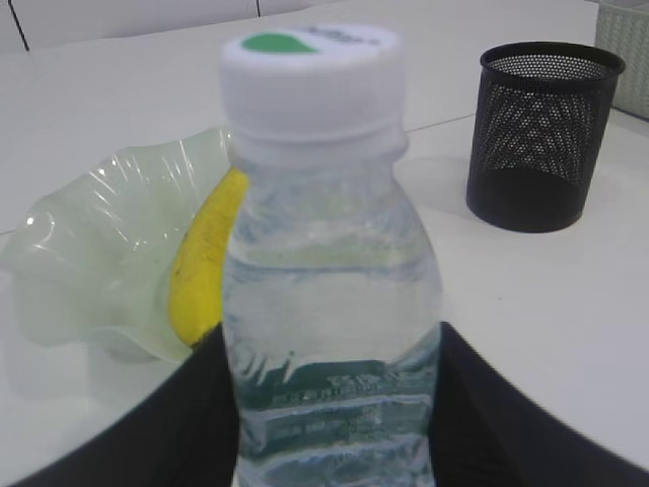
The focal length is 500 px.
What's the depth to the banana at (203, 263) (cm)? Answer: Approximately 24.0 cm
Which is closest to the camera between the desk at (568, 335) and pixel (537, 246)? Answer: The desk at (568, 335)
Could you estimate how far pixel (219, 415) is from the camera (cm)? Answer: Approximately 9.5 cm
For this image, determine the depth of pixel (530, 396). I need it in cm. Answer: Approximately 23.5 cm
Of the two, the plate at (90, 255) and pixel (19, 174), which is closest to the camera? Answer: The plate at (90, 255)
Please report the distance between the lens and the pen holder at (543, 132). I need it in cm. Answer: Approximately 29.9 cm
